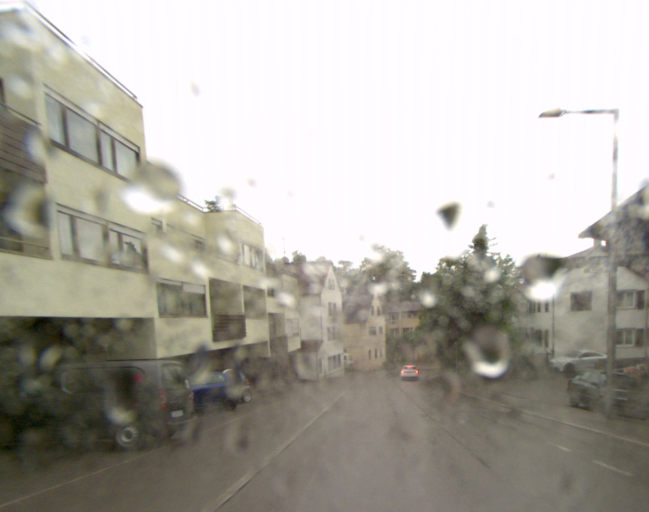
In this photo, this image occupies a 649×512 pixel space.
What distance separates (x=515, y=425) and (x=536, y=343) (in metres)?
27.0

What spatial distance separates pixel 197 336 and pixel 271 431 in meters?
7.63

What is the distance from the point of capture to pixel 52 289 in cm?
1168

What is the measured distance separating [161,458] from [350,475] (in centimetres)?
398

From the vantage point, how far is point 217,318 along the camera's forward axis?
20.7 meters

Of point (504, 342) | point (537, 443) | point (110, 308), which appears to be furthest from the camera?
point (504, 342)

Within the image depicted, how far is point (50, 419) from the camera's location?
373 inches

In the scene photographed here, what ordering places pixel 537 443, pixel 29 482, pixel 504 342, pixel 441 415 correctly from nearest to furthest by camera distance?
pixel 29 482 < pixel 537 443 < pixel 441 415 < pixel 504 342

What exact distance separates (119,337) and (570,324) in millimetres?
28344

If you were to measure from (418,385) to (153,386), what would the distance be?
28.1m

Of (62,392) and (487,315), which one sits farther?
(487,315)

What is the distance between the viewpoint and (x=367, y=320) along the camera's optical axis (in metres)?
62.7

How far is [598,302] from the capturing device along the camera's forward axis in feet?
103

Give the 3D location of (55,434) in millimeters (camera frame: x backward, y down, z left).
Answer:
(-9355, 3507, 5263)

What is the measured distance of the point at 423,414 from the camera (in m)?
15.7

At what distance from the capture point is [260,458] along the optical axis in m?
8.49

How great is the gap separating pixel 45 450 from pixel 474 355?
27.3m

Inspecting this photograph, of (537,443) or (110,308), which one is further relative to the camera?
(110,308)

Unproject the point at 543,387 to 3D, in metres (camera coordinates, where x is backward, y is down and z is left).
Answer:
(-24.05, 6.91, -11.86)

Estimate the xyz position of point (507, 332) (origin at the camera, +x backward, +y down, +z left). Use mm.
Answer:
(-33378, 5402, -13292)

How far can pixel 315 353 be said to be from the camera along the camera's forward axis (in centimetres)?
4330

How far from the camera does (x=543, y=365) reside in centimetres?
3344

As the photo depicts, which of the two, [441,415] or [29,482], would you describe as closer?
[29,482]
